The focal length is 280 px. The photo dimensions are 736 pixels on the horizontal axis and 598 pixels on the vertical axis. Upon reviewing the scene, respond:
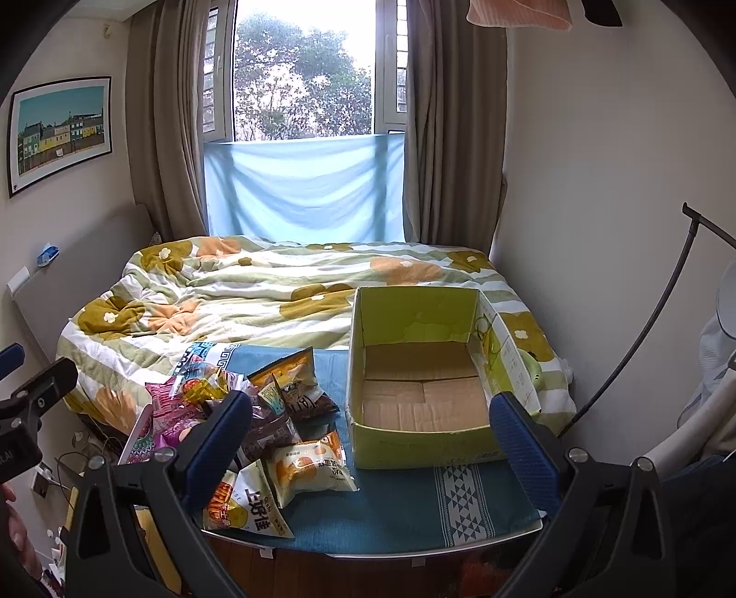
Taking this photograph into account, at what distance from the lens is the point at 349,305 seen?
0.94 meters

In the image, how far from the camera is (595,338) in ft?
2.28

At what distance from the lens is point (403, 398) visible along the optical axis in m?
0.44

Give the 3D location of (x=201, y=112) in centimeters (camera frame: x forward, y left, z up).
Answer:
(111.7, 96.7, 116.1)

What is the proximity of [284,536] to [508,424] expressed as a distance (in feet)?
1.06

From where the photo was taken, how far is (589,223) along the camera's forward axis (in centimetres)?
69.0

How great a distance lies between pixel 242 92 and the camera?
1.18 meters

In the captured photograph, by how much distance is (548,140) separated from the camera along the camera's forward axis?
0.82 metres

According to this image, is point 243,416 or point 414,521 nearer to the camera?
point 243,416

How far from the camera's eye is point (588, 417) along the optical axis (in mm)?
674

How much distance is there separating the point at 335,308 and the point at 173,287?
30.09 inches

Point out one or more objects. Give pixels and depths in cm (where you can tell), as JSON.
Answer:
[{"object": "white wall", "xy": [598, 183]}, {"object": "black curved stand", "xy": [652, 313]}, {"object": "green cardboard box", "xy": [423, 441], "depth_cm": 28.2}]

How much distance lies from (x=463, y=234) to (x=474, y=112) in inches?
27.78

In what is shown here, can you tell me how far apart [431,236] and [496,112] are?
0.80 metres

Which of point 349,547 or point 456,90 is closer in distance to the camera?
point 349,547

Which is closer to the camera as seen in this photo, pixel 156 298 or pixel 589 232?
pixel 589 232

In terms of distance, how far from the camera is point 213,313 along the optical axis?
95.3 centimetres

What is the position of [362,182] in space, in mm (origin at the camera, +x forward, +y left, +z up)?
(1480, 33, 736)
